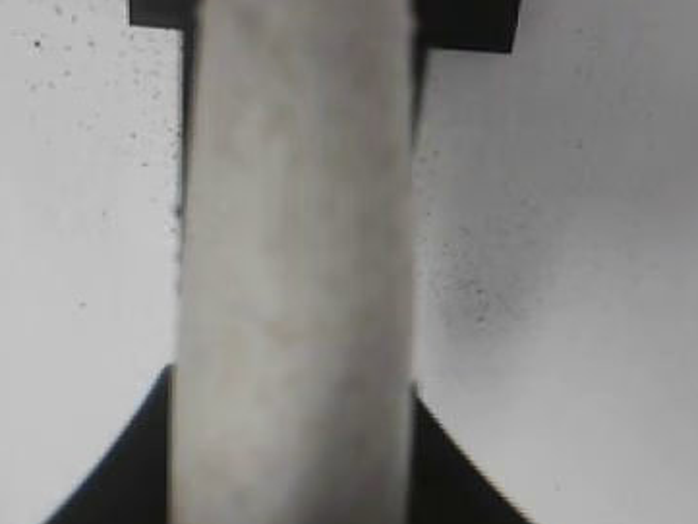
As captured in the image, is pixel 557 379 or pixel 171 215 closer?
pixel 171 215

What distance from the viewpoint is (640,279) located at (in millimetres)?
225

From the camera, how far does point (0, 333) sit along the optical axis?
0.767ft

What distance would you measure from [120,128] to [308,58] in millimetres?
135

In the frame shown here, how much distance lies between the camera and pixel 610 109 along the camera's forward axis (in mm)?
205

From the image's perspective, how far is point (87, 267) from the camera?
22.4 cm

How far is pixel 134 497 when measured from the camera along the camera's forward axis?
88 millimetres

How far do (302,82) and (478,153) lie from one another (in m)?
0.133

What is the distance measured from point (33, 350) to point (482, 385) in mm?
113

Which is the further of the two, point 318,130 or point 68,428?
point 68,428

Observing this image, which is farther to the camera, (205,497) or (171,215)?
(171,215)

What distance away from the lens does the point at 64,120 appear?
206mm

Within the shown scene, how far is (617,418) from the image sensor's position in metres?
0.246

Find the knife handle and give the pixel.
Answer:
(290, 196)

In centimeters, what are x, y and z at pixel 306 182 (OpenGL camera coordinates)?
(-0.4, 0.7, -8.1)

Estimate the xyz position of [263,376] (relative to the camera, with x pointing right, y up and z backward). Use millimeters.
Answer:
(-7, -10, -82)

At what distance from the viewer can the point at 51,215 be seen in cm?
21.8

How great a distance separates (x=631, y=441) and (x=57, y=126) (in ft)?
0.531
